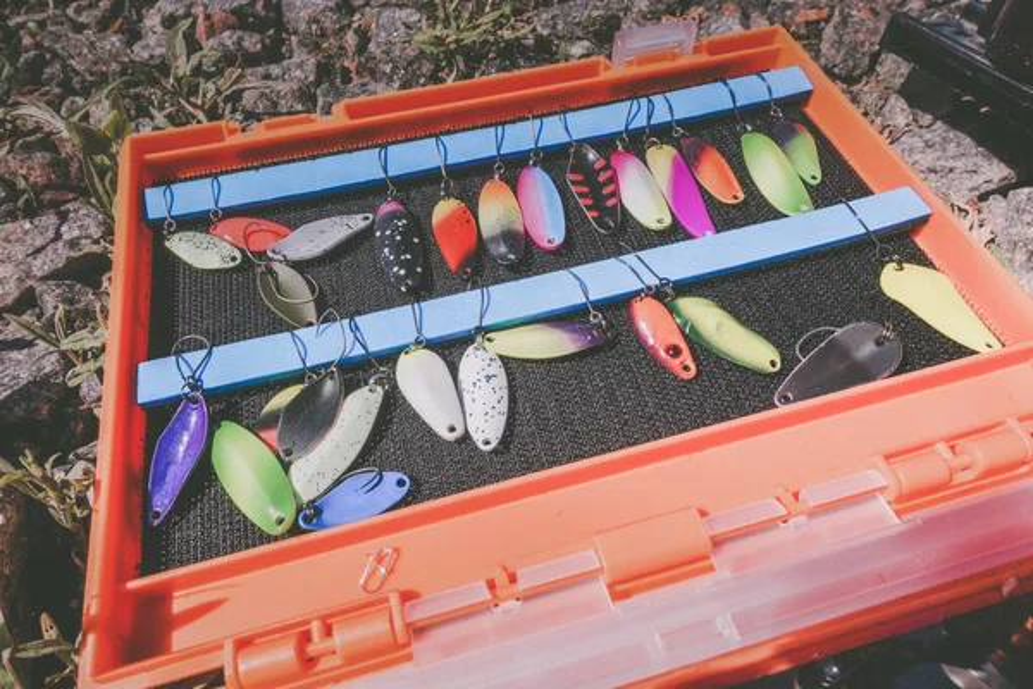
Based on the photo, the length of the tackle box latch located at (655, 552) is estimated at 2.3 centimetres.
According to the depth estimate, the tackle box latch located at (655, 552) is 21.5 centimetres from the camera.
